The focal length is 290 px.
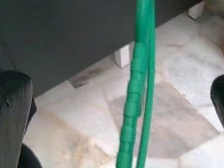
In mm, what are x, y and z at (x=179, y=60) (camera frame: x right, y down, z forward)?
(238, -81, 1018)

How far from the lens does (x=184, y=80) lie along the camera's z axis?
0.97 m

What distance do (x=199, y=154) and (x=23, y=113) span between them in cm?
82.4

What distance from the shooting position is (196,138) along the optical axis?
86.8 centimetres

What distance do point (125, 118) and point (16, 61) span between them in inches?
20.14

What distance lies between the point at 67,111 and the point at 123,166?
858 millimetres

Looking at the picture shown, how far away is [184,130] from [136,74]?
816 millimetres

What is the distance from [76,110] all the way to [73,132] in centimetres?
7.2

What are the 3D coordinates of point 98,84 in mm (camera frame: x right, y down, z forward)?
(-41, 3, 985)

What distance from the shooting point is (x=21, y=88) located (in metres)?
0.09

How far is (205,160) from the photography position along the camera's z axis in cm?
83.4

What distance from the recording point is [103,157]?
2.810ft

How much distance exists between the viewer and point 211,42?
1.05 metres

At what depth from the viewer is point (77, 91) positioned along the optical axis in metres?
0.97

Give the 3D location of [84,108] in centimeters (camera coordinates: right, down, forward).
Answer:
(-8.5, 7.8, 94.0)

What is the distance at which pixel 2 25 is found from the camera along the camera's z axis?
49.2 cm

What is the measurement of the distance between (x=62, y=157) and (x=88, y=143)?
85 mm

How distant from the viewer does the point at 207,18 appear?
1.12m
